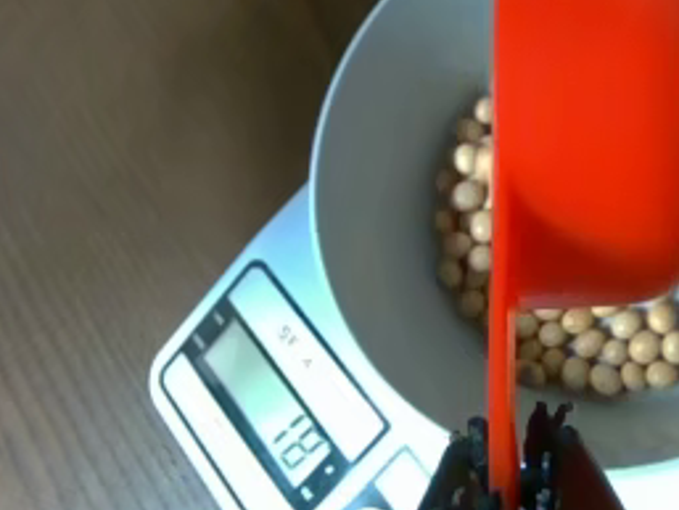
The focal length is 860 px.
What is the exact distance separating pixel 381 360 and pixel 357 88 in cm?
6.1

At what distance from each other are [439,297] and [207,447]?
0.104 m

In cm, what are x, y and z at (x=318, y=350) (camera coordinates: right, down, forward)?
(-0.5, 2.7, 25.6)

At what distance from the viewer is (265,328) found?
267 millimetres

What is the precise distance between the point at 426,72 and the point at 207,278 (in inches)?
5.16

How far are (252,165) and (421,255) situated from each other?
11.0cm

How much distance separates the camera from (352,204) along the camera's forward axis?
0.197 m

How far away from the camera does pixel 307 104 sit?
0.296 m

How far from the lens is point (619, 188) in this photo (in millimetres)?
90

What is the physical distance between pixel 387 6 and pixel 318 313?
10.1cm

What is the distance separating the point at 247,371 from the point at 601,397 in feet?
0.383

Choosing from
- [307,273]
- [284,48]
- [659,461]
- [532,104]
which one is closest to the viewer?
[532,104]

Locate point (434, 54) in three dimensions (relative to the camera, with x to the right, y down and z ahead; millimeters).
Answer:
(23, -48, 201)

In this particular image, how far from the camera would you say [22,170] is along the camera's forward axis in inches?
13.88

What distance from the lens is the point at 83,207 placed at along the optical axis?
33.6 centimetres

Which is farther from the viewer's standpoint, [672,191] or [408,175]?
[408,175]

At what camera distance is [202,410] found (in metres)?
0.278

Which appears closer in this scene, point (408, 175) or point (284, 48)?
point (408, 175)

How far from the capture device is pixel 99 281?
0.327 meters

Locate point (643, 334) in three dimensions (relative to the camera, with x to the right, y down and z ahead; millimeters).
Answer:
(69, 18, 187)

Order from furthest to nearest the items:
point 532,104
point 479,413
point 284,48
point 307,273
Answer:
point 284,48 → point 307,273 → point 479,413 → point 532,104

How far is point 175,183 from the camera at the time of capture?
0.317 meters

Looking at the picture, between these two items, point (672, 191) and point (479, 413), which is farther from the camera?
point (479, 413)
